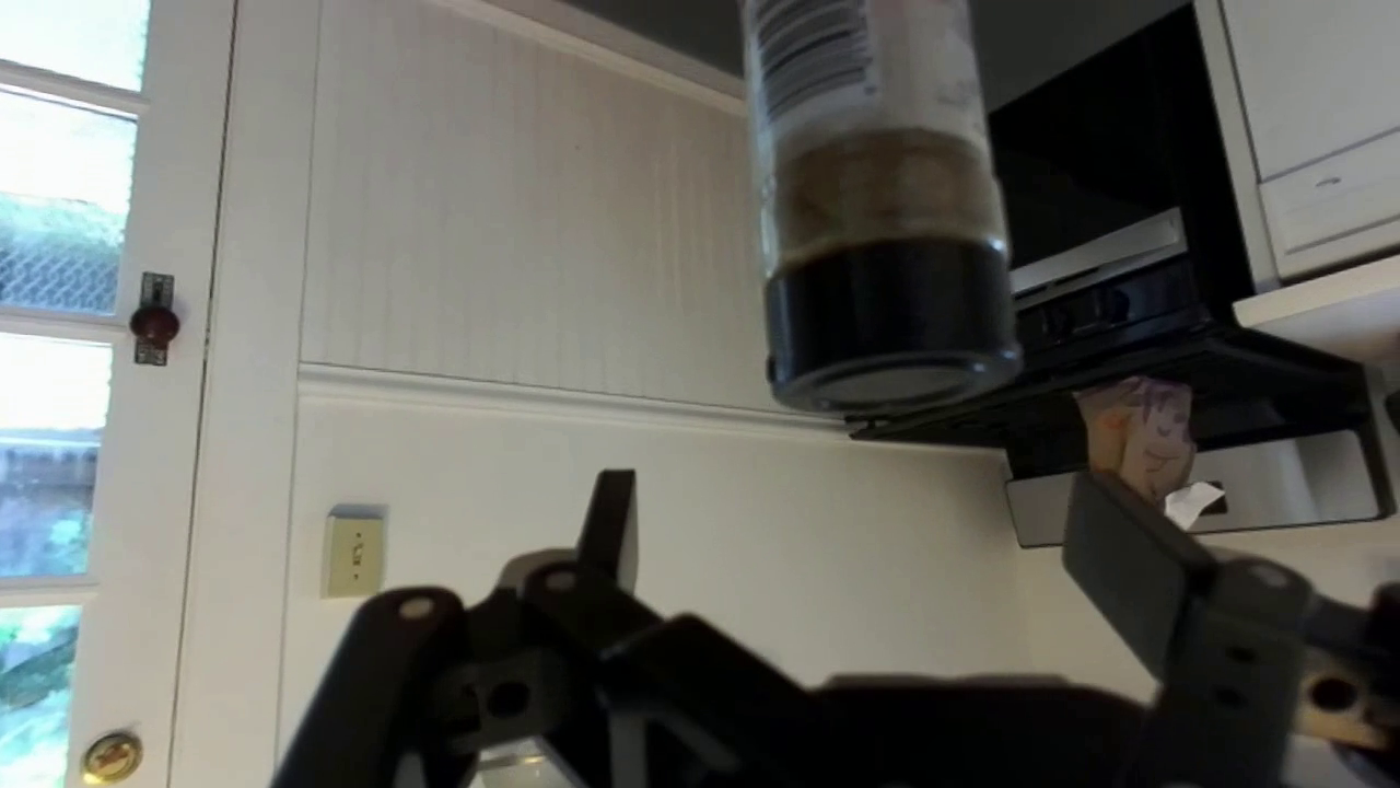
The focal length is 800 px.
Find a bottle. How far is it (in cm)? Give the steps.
Location: (882, 222)
Edge pixels: (761, 210), (999, 192)
Size in pixels = √((999 − 761)² + (210 − 192)²) = 239 px
Physical size ≈ 4.2 cm
Depth = focal length × physical size / size in pixels = 800 × 4.2 / 239 = 14.1 cm
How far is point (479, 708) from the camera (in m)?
0.113
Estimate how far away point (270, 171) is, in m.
1.239
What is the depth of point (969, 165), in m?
0.137
